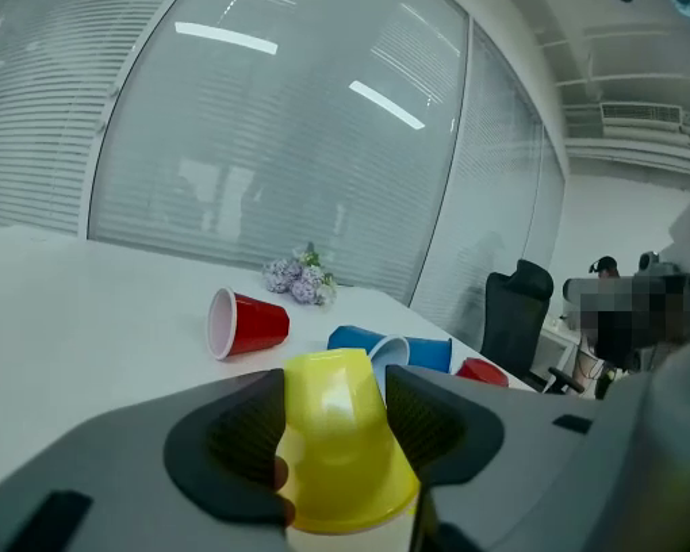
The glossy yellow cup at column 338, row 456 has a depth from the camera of 3 in.
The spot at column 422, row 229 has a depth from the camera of 30 in.
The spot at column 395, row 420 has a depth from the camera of 3 in.
